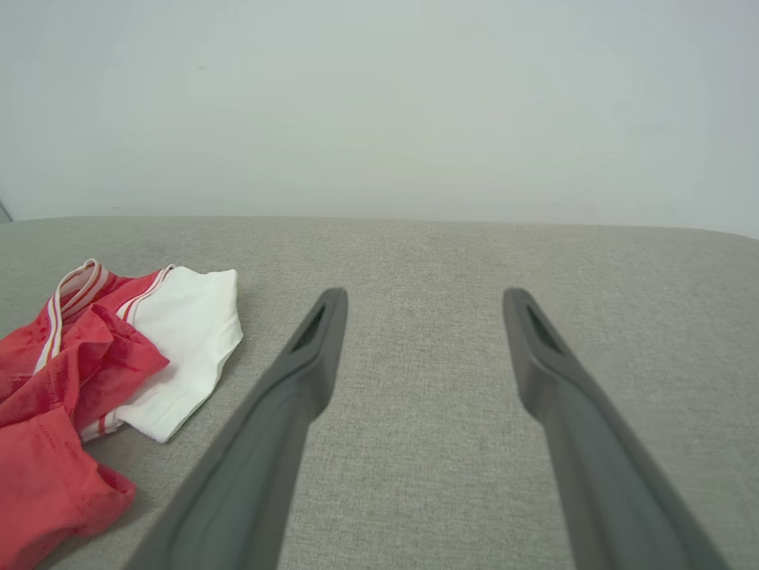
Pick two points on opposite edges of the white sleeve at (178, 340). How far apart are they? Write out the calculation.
Actual size ≈ 13.0 cm
Edges: (132, 425), (217, 272)
Apparent size = √((217 - 132)² + (425 - 272)²) = 175 px
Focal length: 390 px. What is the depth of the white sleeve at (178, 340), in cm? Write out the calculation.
Depth = focal length × actual size / apparent size = 390 × 13.0 / 175 = 29.0 cm
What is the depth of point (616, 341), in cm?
29.1
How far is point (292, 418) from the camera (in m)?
0.072
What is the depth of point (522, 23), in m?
0.477
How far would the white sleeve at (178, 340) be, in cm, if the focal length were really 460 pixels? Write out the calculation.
Depth = focal length × actual size / apparent size = 460 × 13.0 / 175 = 34.2 cm
